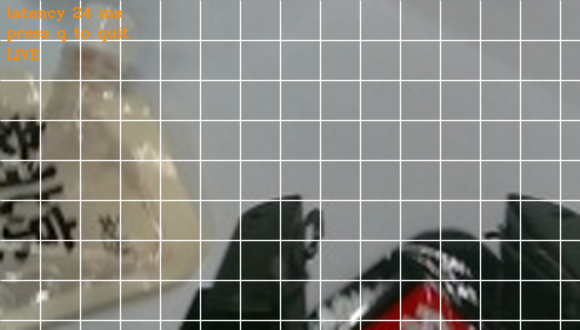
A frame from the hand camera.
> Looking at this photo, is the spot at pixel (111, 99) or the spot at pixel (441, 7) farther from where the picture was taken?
spot at pixel (441, 7)
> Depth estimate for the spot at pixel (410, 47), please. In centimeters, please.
24.4
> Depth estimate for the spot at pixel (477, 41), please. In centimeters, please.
24.4
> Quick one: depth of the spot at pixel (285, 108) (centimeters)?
23.0
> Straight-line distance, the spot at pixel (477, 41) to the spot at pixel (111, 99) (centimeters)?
13.1
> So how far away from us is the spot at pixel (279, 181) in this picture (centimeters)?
21.3
